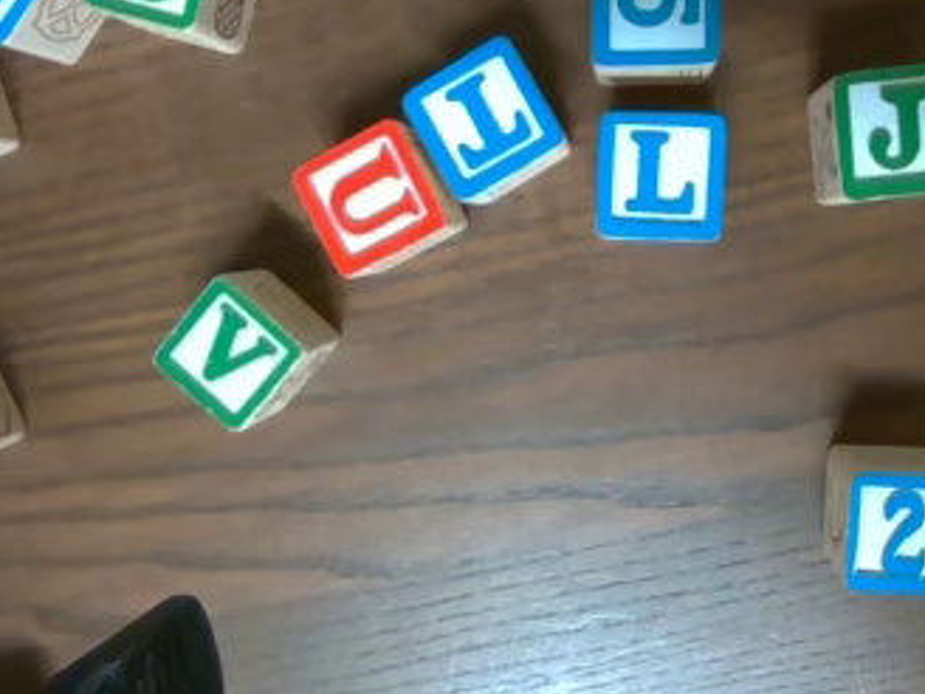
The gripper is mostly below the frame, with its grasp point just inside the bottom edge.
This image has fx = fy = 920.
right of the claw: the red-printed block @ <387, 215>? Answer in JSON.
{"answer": false}
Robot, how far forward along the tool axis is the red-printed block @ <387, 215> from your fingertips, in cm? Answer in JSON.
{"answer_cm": 14.3}
